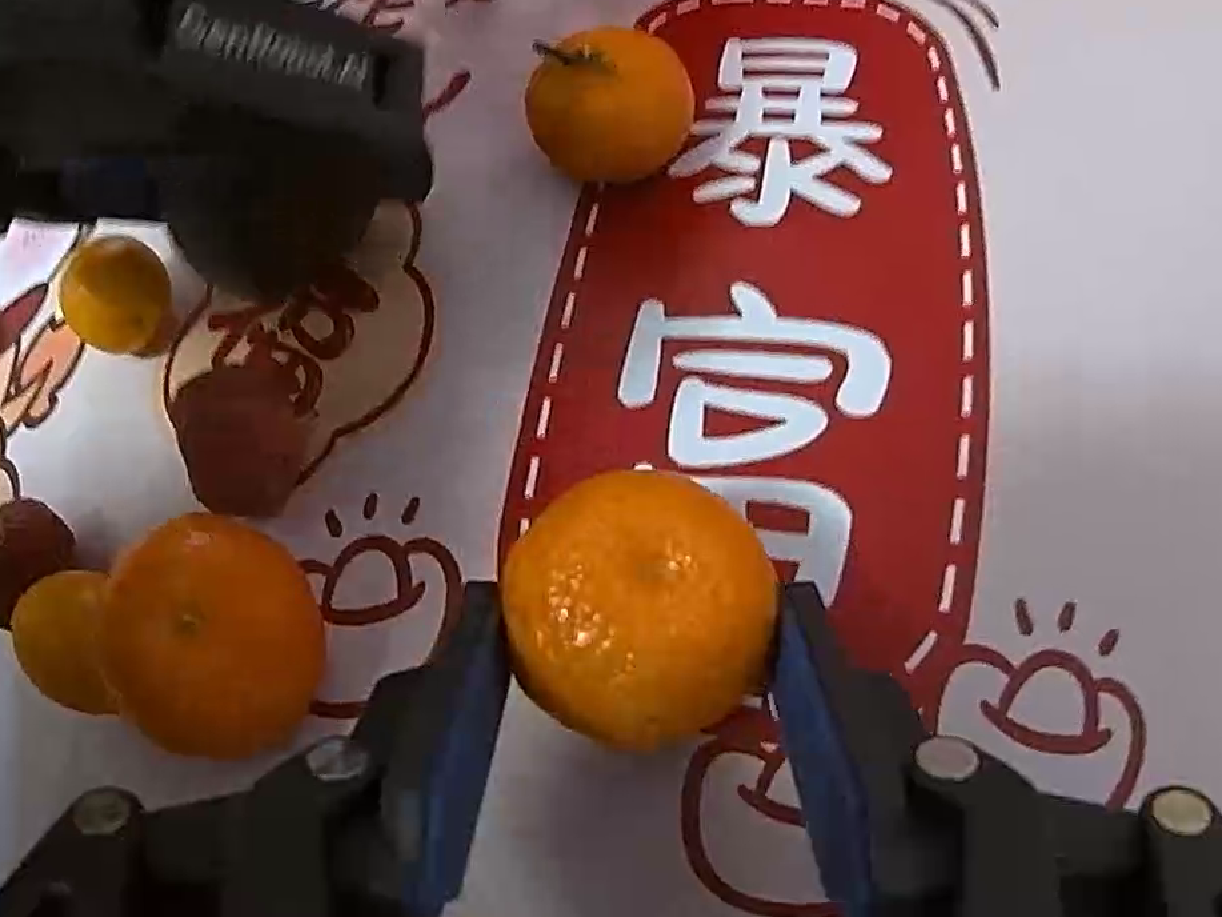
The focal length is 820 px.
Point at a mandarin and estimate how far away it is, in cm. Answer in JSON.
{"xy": [640, 608], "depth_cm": 10.7}
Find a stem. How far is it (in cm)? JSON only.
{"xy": [568, 56], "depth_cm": 16.8}
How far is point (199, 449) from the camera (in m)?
0.151
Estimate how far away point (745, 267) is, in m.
0.177
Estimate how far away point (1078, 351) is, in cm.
15.4
